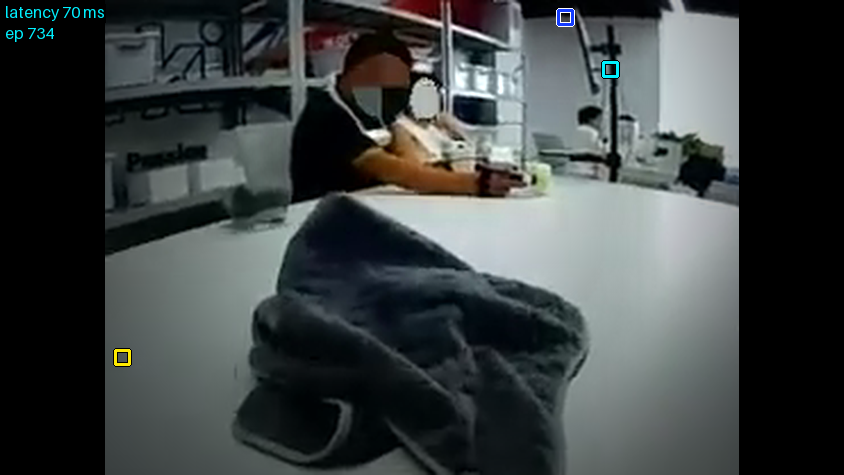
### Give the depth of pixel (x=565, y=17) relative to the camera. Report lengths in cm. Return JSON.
{"value_cm": 535.8}

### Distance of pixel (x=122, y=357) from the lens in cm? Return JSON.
{"value_cm": 41.3}

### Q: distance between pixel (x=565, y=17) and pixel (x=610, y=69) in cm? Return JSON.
{"value_cm": 396.8}

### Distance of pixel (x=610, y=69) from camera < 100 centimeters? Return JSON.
{"value": false}

